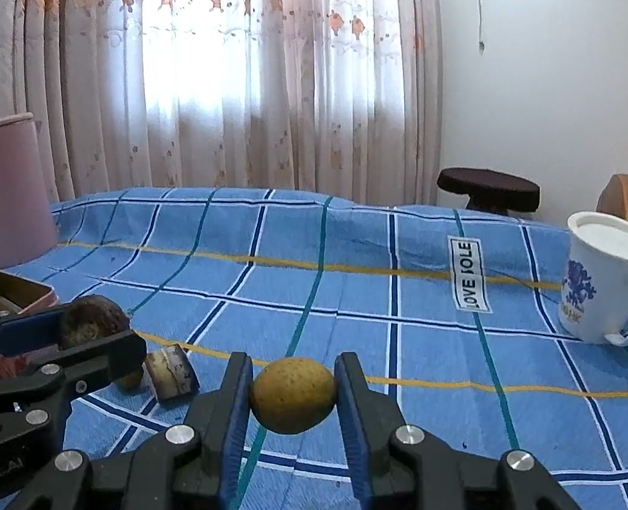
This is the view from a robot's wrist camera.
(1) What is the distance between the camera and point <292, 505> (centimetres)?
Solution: 15.1 centimetres
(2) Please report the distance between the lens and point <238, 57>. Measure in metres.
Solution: 1.258 metres
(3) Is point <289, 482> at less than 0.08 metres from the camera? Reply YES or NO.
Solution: NO
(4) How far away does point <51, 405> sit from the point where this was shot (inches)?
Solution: 3.3 inches
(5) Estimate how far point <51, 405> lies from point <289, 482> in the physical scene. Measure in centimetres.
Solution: 12.6 centimetres
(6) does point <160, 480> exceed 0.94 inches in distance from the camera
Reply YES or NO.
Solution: YES
